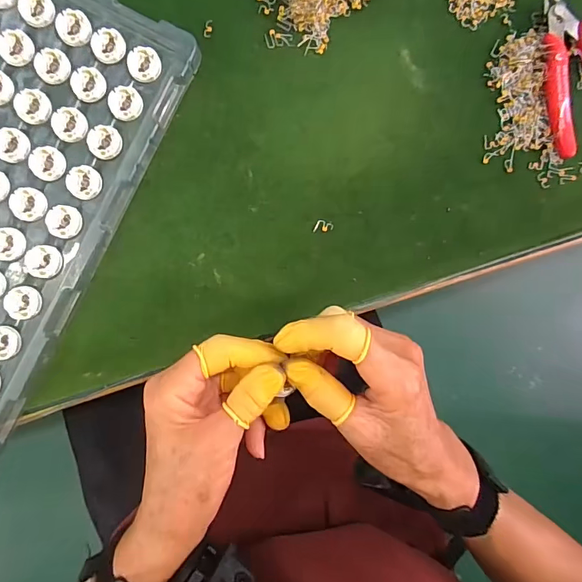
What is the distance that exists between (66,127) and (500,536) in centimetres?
41.1

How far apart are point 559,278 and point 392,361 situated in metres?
1.36

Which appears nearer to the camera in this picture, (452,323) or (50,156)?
(50,156)

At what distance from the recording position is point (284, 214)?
30.8 centimetres

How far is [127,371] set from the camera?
0.30 m

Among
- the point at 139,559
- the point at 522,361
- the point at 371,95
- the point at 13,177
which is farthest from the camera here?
the point at 522,361

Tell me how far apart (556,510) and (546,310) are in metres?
0.64

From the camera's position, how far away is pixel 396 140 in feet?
1.04

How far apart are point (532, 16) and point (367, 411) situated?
32.6 centimetres

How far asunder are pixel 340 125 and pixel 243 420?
0.22 meters

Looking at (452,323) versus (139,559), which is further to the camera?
(452,323)

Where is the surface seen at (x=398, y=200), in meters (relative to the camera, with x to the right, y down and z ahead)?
(0.081, -0.070, 0.321)

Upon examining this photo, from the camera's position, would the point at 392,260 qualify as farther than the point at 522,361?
No

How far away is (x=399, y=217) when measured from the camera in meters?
0.32

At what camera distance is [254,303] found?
306 mm

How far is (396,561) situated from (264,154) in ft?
0.98

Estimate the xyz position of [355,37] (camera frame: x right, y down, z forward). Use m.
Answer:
(0.048, -0.193, 0.308)

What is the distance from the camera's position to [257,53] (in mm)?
298

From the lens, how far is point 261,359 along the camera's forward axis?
0.810 feet

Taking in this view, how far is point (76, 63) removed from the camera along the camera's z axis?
0.27 meters

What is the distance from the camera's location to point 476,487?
0.942ft

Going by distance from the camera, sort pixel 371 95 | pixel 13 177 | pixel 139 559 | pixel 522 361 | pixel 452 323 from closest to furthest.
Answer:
pixel 139 559 → pixel 13 177 → pixel 371 95 → pixel 522 361 → pixel 452 323

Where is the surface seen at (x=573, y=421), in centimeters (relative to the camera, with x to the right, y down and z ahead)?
(85.2, 39.1, 136.5)
